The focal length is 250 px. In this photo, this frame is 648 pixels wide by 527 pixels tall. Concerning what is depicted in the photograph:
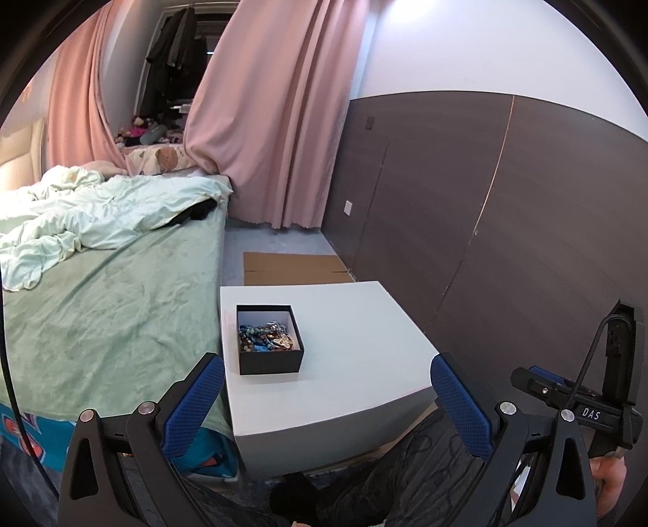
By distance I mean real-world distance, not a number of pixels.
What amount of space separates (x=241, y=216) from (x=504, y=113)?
181.8 cm

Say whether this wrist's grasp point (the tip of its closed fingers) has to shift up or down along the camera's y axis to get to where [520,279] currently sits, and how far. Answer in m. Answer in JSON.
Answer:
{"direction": "up", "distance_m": 0.041}

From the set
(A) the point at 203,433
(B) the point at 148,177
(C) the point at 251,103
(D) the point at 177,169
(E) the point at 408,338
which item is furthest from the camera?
(D) the point at 177,169

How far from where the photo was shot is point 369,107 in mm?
1356

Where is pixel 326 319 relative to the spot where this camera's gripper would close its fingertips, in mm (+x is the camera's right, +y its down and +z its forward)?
(1, 48, 416)

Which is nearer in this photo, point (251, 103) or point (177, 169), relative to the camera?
point (251, 103)

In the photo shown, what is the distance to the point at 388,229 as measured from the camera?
1256mm

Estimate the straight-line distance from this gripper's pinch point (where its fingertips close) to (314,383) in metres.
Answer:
0.299

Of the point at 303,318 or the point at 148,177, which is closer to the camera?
the point at 303,318

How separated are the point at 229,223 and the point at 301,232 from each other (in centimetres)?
62.2

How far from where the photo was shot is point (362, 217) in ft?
4.918

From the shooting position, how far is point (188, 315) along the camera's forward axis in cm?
45.7

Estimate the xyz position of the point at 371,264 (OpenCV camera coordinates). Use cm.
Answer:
(25.9, -10.2, 141.8)

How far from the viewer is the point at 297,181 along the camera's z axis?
178.1cm

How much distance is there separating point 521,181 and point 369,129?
43.65 inches

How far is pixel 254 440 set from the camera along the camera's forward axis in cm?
30.6

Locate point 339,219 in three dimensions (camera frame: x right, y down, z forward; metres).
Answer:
(0.097, -0.467, 1.821)

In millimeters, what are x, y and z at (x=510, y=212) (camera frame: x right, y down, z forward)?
(582, -218, 606)

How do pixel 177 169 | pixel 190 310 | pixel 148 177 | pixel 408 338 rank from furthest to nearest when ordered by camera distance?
pixel 177 169
pixel 148 177
pixel 408 338
pixel 190 310

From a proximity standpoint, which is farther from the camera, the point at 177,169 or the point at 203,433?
the point at 177,169

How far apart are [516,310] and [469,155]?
1.890 ft

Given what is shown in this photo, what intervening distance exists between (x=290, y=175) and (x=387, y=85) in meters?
0.975

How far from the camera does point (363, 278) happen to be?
4.946 ft

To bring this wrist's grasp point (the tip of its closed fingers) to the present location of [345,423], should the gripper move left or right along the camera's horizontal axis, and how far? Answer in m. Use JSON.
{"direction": "right", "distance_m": 0.032}

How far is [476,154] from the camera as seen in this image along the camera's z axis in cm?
70.3

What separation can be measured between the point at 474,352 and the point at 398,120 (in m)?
1.187

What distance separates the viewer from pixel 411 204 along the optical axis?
1.077 meters
